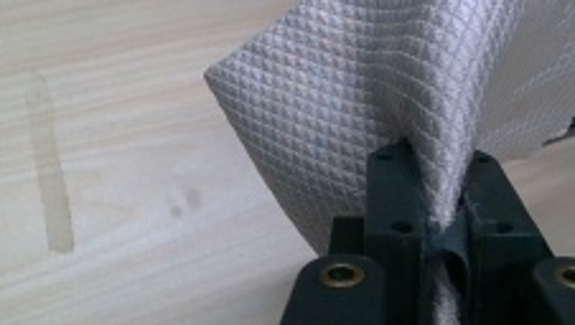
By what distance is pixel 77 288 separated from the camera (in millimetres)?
223

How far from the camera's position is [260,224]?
22.9 centimetres

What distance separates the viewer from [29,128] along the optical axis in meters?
0.26

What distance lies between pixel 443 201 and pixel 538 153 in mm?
170

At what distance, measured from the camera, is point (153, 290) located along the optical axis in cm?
22.0

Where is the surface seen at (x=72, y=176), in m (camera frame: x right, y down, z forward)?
(-0.087, 0.006, 0.245)

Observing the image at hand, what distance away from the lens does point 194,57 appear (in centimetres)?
26.8

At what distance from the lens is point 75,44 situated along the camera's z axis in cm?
27.5

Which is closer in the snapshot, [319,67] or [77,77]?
[319,67]

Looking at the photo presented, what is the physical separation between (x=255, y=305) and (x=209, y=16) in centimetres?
14.3

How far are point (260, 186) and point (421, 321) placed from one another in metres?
0.16

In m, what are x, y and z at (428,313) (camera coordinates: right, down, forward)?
(0.021, 0.023, 0.081)

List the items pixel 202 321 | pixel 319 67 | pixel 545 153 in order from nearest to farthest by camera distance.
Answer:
pixel 319 67 < pixel 202 321 < pixel 545 153

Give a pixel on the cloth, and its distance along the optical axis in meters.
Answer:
(415, 49), 0.093 meters

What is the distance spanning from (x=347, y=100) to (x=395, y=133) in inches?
0.53

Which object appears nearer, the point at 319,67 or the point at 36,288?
the point at 319,67

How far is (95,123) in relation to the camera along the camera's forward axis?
0.26 metres

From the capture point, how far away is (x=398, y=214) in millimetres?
82
